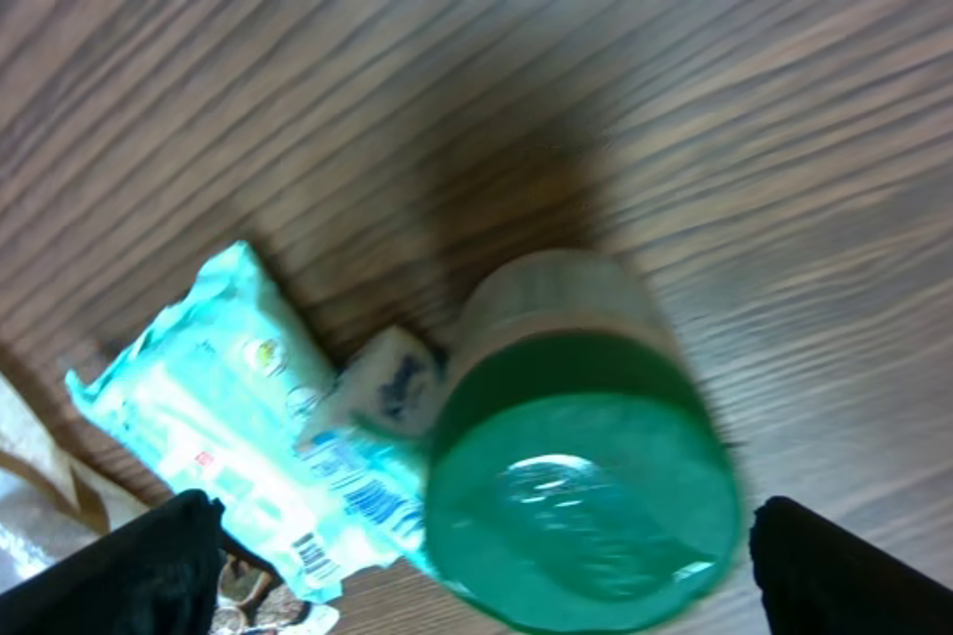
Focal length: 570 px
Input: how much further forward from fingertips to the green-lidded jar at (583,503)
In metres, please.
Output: Roughly 0.013 metres.
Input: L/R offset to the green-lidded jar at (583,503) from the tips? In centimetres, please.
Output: Right 1.6 centimetres.
